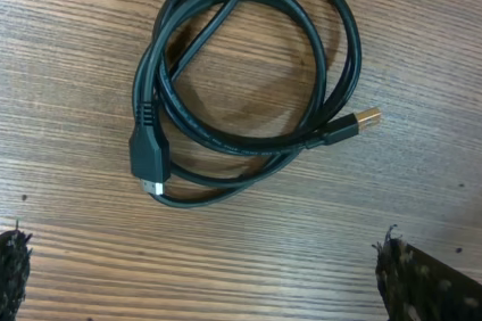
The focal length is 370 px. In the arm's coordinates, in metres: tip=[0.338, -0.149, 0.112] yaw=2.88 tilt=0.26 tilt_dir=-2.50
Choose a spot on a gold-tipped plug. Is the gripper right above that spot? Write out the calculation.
Gold-tipped plug: pixel (368, 117)
Spot straight below the gripper: (172, 128)
Offset right in the image ~ 0.099 m
Offset up in the image ~ 0.013 m
Image right, in the arm's axes = (cos(yaw), sin(yaw)) = (cos(2.88), sin(2.88)) = (-0.966, 0.259)
Image up, in the arm's axes = (-sin(yaw), cos(yaw)) = (-0.259, -0.966)
Move = offset right * image right + offset up * image up = 0.099 * (-0.966, 0.259) + 0.013 * (-0.259, -0.966) = (-0.099, 0.013) m
New position = tip + move = (0.338, -0.149) + (-0.099, 0.013) = (0.239, -0.136) m
Length of the move = sqrt((-0.099)**2 + 0.013**2) = 0.100 m
Lined up (within 0.02 m)? 0.100 >= 0.02, so no
